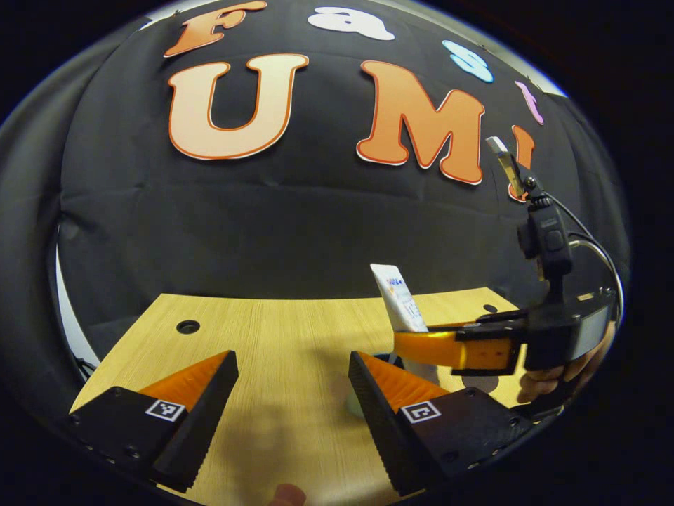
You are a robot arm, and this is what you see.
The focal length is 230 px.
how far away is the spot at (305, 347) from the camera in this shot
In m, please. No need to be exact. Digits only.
0.38
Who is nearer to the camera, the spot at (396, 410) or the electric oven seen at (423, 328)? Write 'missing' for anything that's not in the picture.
missing
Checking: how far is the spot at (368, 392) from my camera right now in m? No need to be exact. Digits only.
0.10
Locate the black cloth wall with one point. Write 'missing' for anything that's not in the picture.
(268, 232)
